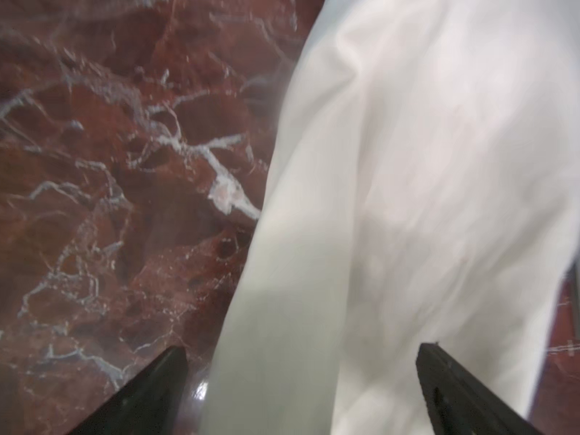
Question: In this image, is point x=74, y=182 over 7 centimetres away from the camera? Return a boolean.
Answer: True

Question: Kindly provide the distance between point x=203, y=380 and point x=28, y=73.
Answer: 23 centimetres.

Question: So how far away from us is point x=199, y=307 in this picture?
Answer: 15 centimetres.

